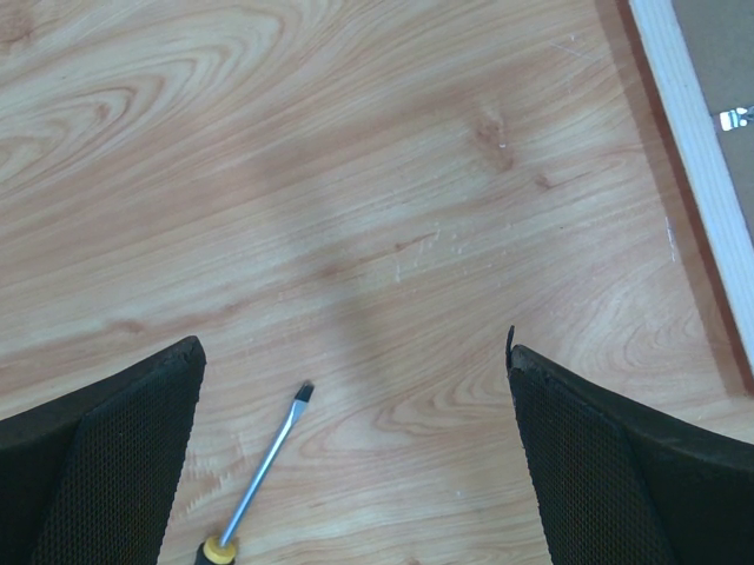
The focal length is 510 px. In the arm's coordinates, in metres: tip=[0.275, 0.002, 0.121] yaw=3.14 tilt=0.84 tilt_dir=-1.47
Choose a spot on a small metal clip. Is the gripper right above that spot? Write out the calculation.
Small metal clip: pixel (740, 117)
Spot straight below the gripper: (380, 317)
Offset right in the image ≈ 0.166 m
Offset up in the image ≈ 0.097 m
Image right, in the arm's axes = (cos(yaw), sin(yaw)) = (cos(3.14), sin(3.14)) = (-1.000, 0.002)
Image up, in the arm's axes = (-sin(yaw), cos(yaw)) = (-0.002, -1.000)
Move = offset right × image right + offset up × image up = 0.166 × (-1.000, 0.002) + 0.097 × (-0.002, -1.000) = (-0.166, -0.097) m
Goal = tip + move = (0.275, 0.002) + (-0.166, -0.097) = (0.109, -0.095) m
Length of the move = √((-0.166)² + (-0.097)²) = 0.192 m
Lined up (within 0.02 m)? 0.192 ≥ 0.02, so no
